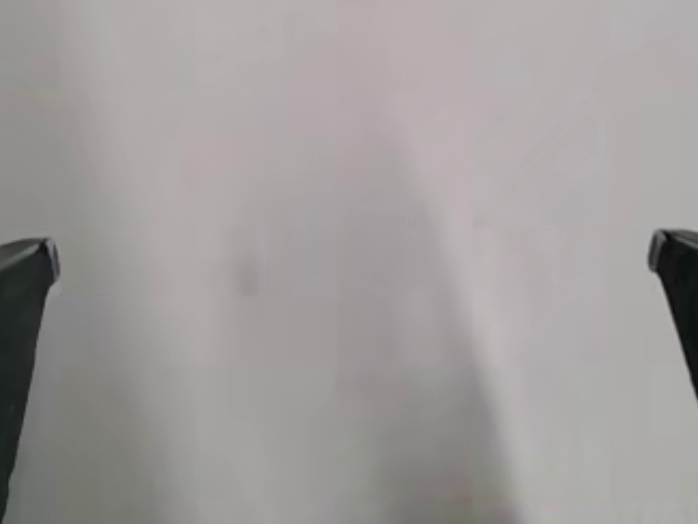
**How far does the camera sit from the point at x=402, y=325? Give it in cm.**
15.1 cm

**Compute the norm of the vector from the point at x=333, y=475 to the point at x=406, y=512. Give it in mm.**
13 mm

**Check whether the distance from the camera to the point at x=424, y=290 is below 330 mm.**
yep

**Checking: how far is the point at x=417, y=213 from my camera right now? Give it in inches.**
6.2 in

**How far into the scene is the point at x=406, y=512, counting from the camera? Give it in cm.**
14.0 cm

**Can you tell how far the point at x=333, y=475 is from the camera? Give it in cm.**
13.9 cm

